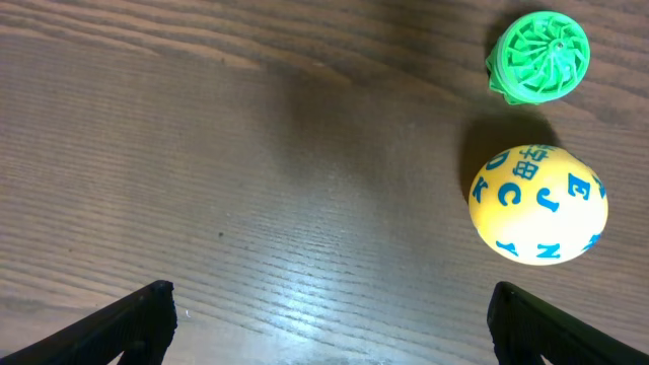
On which side, left or right, of the fingers is the blue-lettered yellow ball?
Answer:
The answer is right.
